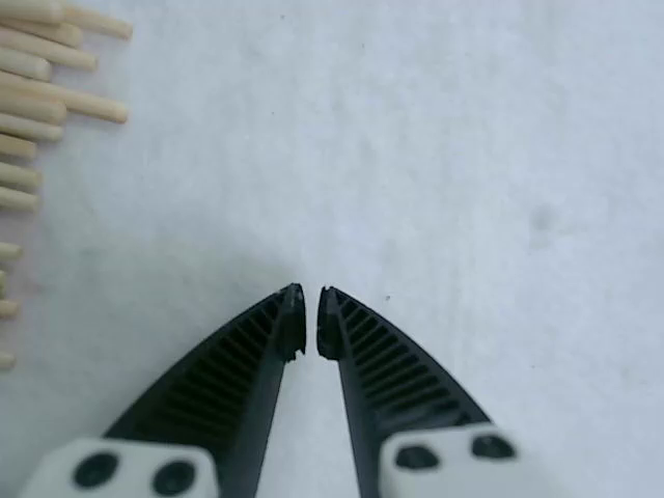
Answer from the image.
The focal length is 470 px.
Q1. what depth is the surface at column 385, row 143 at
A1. 14.4 centimeters or so.

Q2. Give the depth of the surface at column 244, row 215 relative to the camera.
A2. It's roughly 13.6 centimeters from the lens.

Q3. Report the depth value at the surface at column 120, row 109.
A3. The surface at column 120, row 109 sits about 12.9 centimeters away.

